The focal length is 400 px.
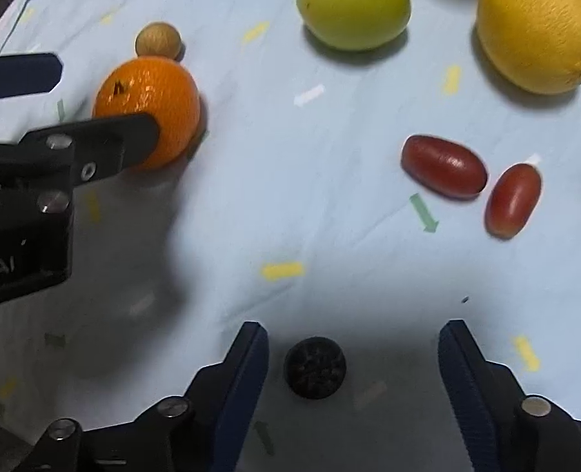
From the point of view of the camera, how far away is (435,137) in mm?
139

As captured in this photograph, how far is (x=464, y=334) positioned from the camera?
0.321 ft

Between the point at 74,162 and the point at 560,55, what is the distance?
0.165 m

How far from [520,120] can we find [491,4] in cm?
5.2

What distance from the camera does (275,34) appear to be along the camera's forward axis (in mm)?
172

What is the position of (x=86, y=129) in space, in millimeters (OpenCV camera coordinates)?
(-60, -29, 102)

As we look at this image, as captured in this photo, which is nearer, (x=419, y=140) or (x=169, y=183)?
(x=419, y=140)

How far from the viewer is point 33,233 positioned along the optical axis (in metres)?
0.070

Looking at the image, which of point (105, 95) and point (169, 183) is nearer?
point (105, 95)

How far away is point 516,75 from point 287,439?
0.551 ft

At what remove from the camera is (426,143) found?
137 millimetres

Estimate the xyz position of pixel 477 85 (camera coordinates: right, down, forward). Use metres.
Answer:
(0.080, -0.067, 0.152)

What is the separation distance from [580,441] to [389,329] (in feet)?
0.283

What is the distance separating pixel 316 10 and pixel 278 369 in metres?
0.138

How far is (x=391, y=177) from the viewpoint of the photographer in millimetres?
149

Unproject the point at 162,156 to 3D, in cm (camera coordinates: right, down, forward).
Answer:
(-5.1, -3.0, 14.9)

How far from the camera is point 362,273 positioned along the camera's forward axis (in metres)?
0.143

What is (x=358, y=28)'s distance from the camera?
13.9 cm

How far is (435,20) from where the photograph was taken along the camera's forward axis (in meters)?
0.162

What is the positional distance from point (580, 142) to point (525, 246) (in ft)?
0.192

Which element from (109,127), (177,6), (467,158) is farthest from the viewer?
(177,6)

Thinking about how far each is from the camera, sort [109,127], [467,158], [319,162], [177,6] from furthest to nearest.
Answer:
[177,6] → [319,162] → [467,158] → [109,127]

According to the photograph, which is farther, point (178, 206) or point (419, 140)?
point (178, 206)
